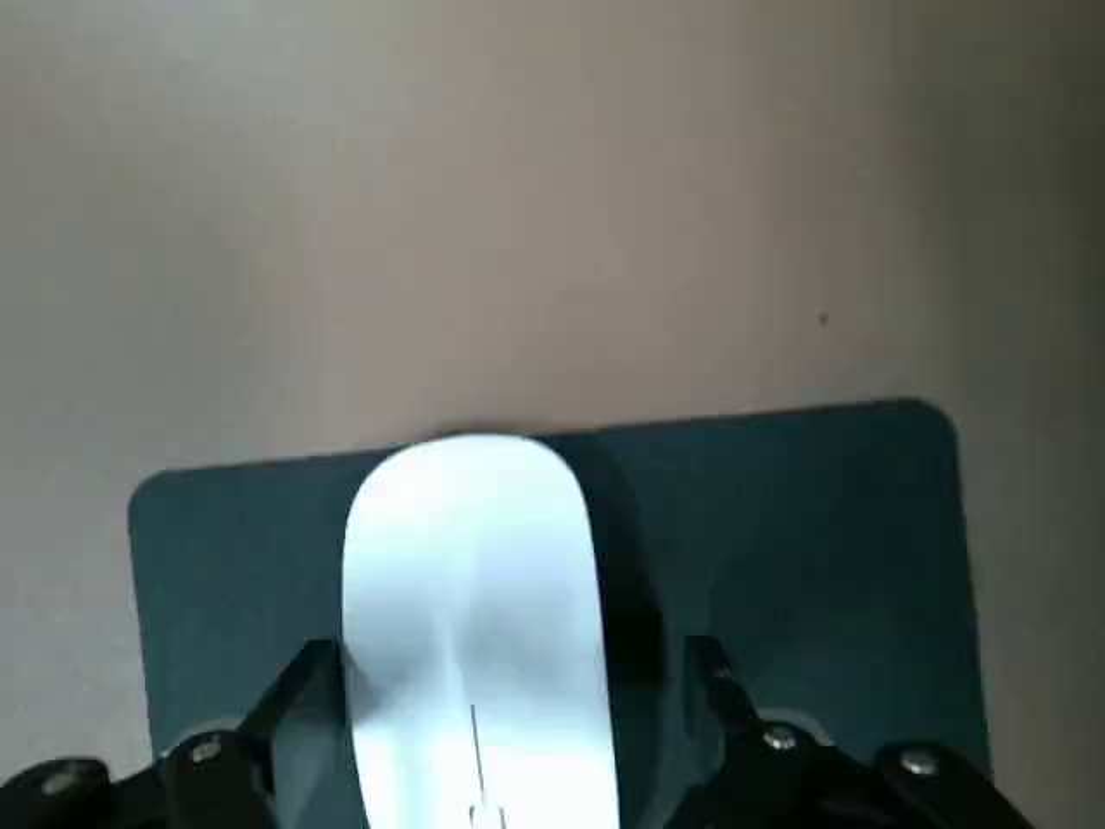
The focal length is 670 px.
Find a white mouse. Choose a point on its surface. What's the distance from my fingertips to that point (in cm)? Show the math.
Where the fingertips would meet: at (518, 651), depth ≈ 15.6 cm
White mouse: at (475, 607), depth ≈ 14.3 cm
Forward = object depth - fingertip depth = 14.3 - 15.6 = -1.3 cm
Right of the fingertips ≈ -0.8 cm
Down from the fingertips ≈ -1.4 cm
Total distance = sqrt(forward^2 + right^2 + down^2) = sqrt((-1.3)^2 + (-0.8)^2 + (-1.4)^2) = 2.1 cm
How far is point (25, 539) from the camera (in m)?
0.177
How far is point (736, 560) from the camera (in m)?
0.161
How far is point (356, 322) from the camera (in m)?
0.170
